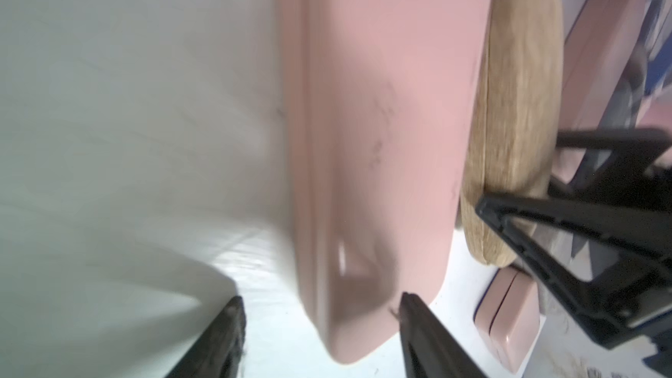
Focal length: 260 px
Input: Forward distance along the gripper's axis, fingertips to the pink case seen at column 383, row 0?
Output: 17 mm.
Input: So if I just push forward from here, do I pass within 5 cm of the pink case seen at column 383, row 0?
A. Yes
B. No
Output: B
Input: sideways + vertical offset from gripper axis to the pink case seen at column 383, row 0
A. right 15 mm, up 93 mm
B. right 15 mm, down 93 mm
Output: A
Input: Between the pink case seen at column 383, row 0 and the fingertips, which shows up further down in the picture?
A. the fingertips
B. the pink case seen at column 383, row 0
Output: A
